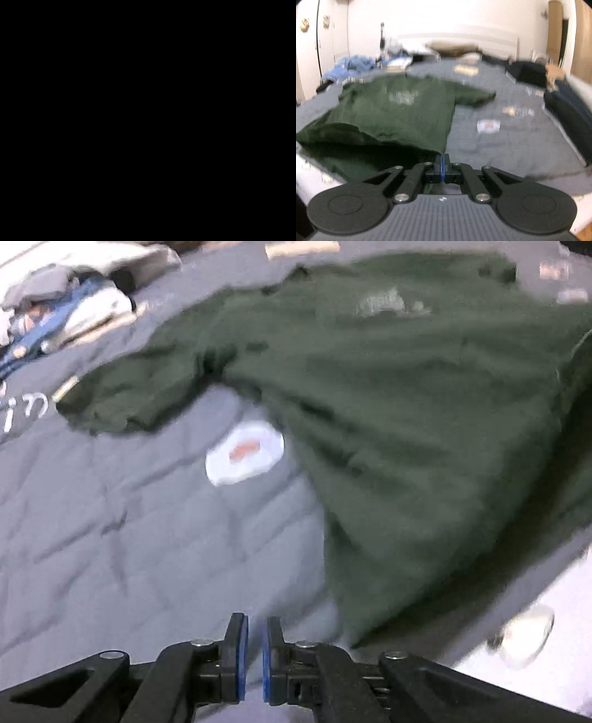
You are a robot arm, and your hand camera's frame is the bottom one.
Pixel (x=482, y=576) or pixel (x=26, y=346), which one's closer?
pixel (x=482, y=576)

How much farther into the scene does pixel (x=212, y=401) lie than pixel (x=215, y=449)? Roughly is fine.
3 inches

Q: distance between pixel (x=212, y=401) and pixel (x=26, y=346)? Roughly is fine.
31 inches

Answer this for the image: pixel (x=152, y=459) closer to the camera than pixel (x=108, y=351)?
yes

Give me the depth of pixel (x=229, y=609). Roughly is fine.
10 inches

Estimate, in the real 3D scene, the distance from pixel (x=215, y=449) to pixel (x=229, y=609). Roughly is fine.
7 inches

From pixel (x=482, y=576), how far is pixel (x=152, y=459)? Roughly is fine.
12 inches

